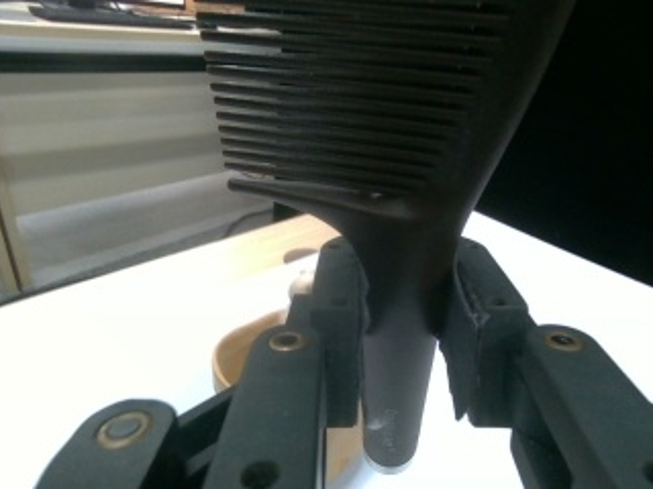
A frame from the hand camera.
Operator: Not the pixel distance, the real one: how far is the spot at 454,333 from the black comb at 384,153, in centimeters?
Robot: 3.8 centimeters
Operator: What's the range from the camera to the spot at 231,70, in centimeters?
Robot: 7.6 centimeters
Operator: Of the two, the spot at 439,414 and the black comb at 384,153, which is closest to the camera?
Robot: The black comb at 384,153
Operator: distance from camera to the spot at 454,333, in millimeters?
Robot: 86 millimeters
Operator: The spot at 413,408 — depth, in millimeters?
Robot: 120 millimeters
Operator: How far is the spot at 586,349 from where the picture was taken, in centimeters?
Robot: 6.5 centimeters
